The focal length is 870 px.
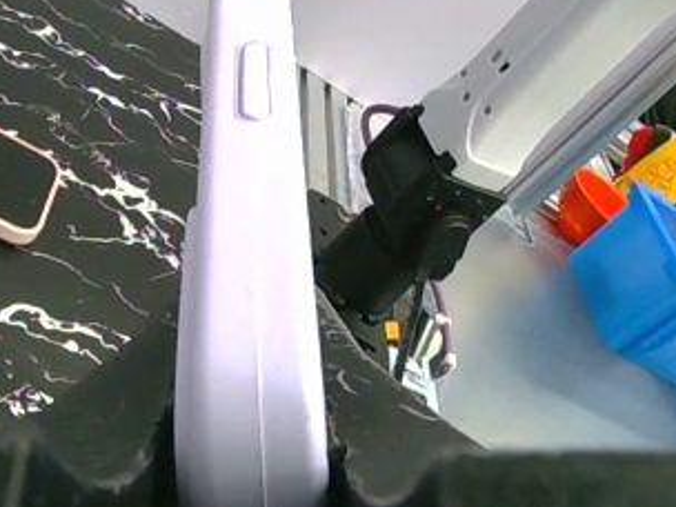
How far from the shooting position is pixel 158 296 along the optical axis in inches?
20.60

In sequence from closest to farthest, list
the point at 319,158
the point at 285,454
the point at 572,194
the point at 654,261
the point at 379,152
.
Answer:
the point at 285,454 < the point at 379,152 < the point at 319,158 < the point at 654,261 < the point at 572,194

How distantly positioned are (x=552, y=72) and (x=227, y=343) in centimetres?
45.4

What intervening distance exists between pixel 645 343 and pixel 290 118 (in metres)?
0.837

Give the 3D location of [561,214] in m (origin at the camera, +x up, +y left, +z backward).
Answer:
(0.046, -0.256, -1.021)

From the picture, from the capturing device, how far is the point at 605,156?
4.421ft

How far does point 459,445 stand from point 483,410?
1.981ft

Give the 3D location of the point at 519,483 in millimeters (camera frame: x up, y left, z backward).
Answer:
(-10, -8, -41)

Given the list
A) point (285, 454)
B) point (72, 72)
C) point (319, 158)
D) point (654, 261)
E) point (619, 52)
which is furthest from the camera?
point (654, 261)

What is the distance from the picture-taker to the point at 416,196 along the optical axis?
1.800 ft

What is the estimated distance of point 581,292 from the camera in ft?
3.073

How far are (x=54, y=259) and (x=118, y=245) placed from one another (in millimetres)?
51

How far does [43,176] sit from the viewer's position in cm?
50.6

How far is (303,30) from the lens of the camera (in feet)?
2.798

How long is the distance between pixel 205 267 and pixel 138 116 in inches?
22.71

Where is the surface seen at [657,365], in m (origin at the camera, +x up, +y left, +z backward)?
(-0.111, -0.318, -0.902)

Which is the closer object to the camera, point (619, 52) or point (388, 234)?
point (619, 52)

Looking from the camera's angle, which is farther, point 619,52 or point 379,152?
point 379,152

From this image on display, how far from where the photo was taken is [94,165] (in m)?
0.564

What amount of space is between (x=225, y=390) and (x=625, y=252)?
0.875 metres

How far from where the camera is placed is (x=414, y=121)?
0.558 meters

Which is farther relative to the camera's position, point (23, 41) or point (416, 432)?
point (23, 41)

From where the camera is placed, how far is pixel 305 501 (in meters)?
0.073
